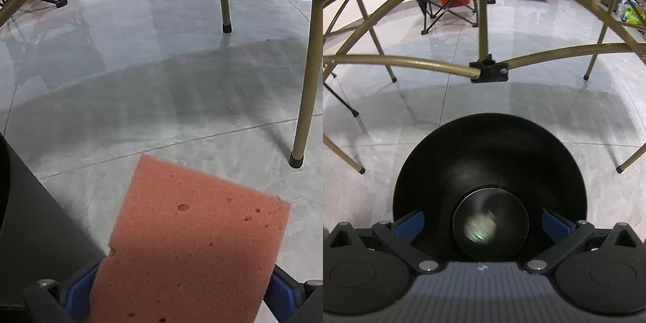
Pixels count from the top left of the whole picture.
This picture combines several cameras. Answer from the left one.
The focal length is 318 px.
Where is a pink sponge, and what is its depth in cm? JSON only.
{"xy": [192, 260], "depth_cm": 11.6}
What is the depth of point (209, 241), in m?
0.117
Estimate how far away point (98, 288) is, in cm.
11.5
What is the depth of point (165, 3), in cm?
83.8
